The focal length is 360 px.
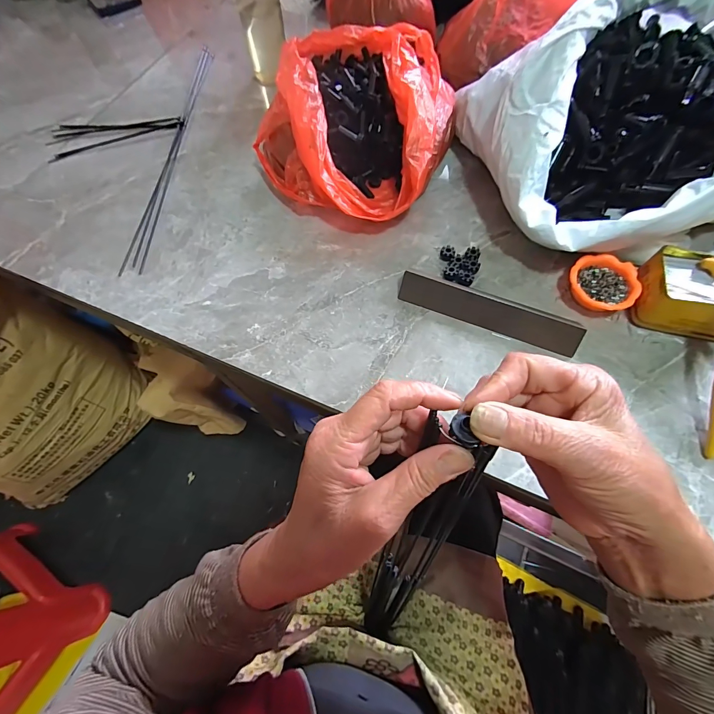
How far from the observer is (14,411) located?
869 mm

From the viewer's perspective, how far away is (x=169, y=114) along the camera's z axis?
0.630 metres

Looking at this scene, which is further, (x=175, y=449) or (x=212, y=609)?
(x=175, y=449)

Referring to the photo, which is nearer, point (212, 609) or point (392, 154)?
point (212, 609)

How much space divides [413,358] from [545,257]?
9.27 inches

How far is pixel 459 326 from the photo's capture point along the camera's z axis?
1.451 feet

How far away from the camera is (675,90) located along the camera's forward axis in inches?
16.74

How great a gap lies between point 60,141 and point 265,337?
0.559 m

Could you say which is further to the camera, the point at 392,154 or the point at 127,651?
the point at 392,154

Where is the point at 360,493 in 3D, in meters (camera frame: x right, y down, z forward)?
(0.002, 0.074, 0.195)

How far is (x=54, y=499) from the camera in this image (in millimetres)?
1146

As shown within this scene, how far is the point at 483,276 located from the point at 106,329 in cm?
108.1

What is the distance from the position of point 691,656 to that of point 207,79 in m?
0.966

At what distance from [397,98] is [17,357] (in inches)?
39.51

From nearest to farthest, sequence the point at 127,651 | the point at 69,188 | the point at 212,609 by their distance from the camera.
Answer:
the point at 212,609 < the point at 127,651 < the point at 69,188

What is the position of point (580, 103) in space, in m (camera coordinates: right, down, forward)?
(0.291, -0.329, 0.465)

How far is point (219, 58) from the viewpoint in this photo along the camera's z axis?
2.318ft

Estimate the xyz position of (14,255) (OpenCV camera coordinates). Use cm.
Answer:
(-48.9, -14.5, 51.0)

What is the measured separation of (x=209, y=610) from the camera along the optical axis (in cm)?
23.2

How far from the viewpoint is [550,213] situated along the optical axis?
0.424 metres

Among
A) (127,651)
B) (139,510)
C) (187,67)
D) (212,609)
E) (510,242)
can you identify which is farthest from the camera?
(139,510)

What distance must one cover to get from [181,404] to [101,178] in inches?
19.87

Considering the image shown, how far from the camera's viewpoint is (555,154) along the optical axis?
1.556ft
